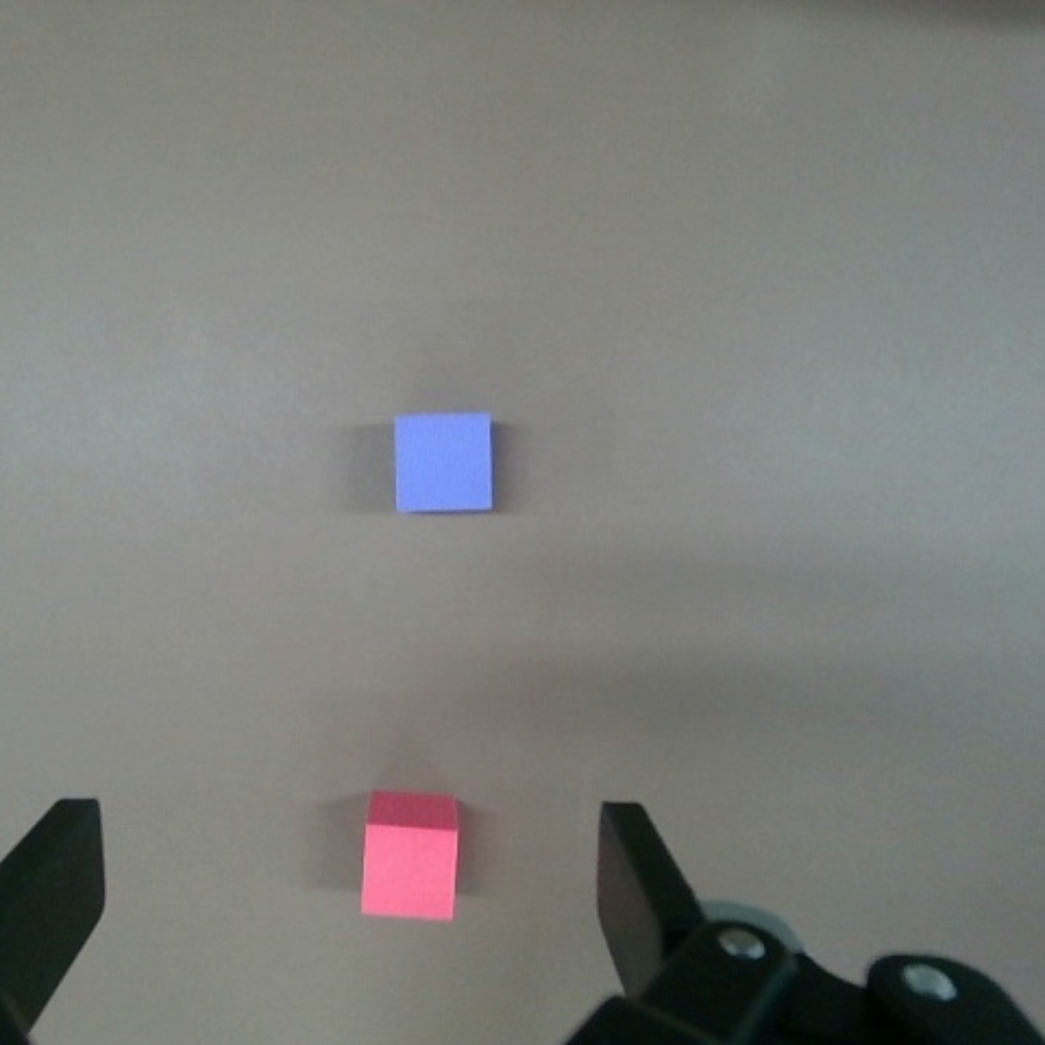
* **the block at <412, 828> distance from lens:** 55.2 centimeters
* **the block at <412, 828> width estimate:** 6.0 centimeters
